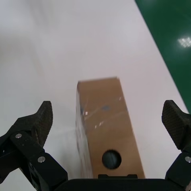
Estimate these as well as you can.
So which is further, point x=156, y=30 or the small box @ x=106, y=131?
Point x=156, y=30
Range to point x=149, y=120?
42.1 centimeters
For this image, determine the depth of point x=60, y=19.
52.3 centimeters
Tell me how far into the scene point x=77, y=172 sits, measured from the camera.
36.6 centimeters
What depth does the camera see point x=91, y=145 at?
16.9 centimeters
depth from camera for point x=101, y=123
17.9 centimeters
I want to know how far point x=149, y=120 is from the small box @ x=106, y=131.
27.4 centimeters
